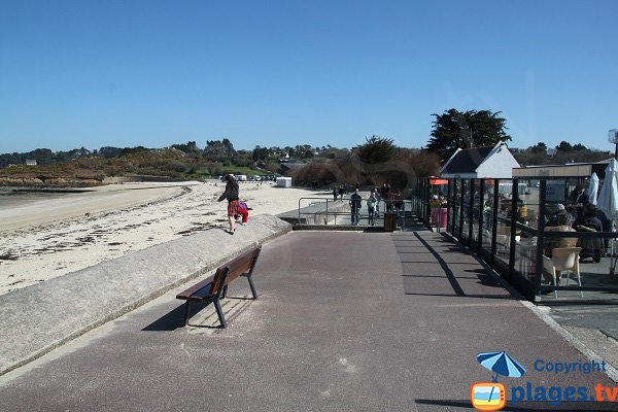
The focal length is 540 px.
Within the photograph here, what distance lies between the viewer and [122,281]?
24.7 feet

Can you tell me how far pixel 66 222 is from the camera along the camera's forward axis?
93.8 ft

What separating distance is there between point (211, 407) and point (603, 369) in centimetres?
346

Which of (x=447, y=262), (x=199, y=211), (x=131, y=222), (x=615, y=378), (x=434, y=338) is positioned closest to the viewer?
(x=615, y=378)

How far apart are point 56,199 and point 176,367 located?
60168mm

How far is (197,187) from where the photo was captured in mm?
72812

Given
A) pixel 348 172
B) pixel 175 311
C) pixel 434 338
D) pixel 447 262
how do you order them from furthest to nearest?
pixel 348 172 > pixel 447 262 > pixel 175 311 > pixel 434 338

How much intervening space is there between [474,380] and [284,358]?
5.75 feet

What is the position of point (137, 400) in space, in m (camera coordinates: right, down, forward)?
(-1.37, 1.55, 4.30)

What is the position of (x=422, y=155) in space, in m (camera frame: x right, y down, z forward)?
(12.12, -5.43, 57.41)

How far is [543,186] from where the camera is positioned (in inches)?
285

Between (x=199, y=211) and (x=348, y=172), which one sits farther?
(x=348, y=172)

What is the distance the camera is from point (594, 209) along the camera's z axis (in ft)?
33.6

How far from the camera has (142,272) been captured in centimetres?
813

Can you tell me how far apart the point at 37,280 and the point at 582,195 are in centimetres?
1080

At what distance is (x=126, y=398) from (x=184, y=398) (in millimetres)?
468

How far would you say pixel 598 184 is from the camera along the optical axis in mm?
12375

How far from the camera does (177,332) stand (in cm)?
607

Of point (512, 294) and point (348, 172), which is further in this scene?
point (348, 172)

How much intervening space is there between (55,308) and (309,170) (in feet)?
217

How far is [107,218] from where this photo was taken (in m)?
29.8

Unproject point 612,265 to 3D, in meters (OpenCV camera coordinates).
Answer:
(4.58, 0.89, 8.13)
